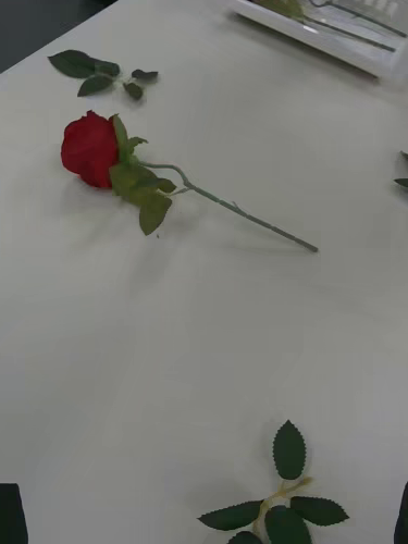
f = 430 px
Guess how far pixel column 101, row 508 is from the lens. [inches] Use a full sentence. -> Pixel column 101, row 508 appears at a camera distance of 12.7 inches.
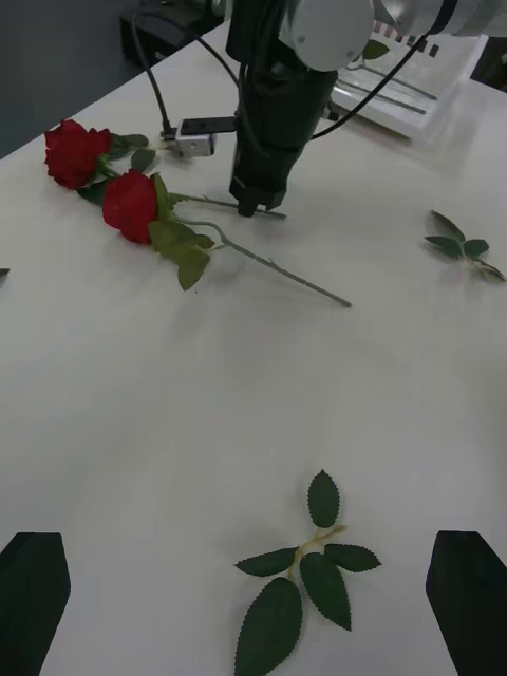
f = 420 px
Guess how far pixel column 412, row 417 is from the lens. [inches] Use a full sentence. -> Pixel column 412, row 417 appears at a camera distance of 17.1 inches.
